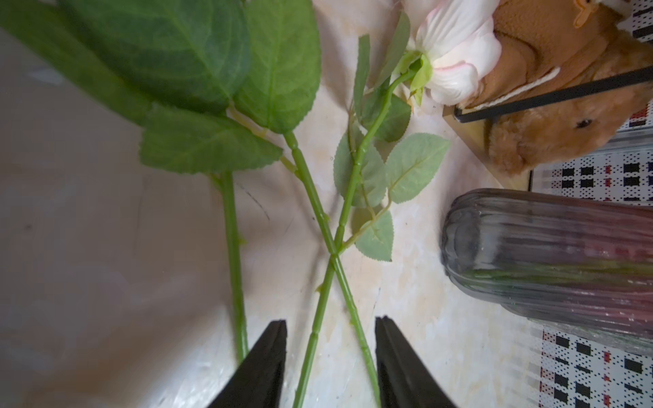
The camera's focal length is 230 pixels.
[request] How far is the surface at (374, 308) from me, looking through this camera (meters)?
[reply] Around 0.170 m
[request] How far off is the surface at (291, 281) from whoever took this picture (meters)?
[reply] Around 0.127 m
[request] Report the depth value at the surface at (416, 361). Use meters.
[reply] Around 0.071 m
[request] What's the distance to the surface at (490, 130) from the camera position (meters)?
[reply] Around 0.264 m
